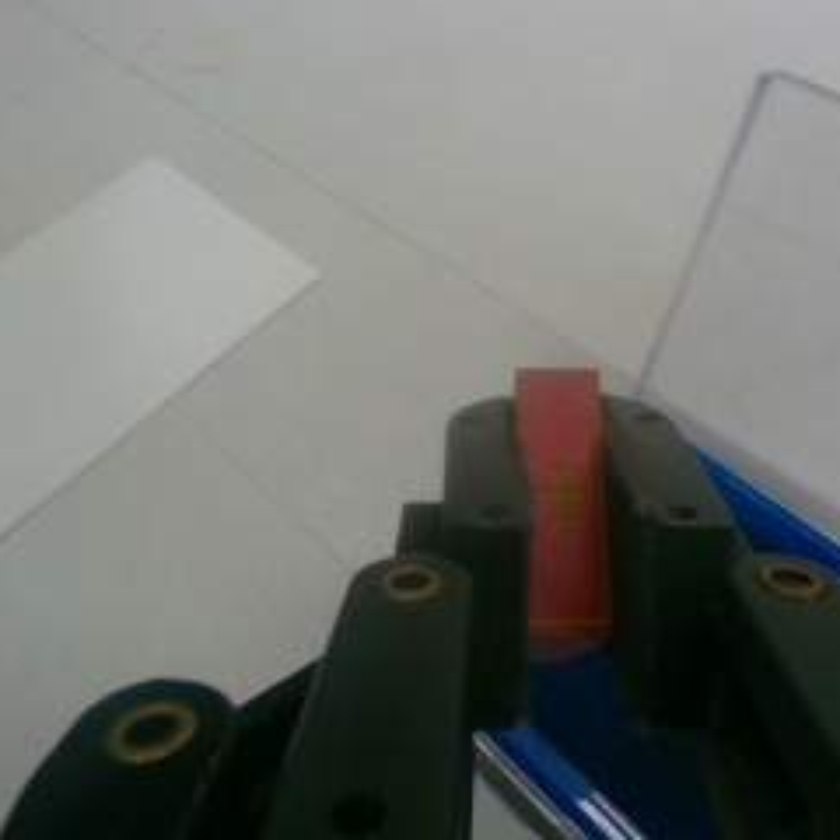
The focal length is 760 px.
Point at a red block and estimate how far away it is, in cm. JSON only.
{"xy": [558, 495], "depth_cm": 9.5}
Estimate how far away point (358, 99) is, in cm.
30.1
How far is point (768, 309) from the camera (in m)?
0.226
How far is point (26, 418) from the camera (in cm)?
23.4
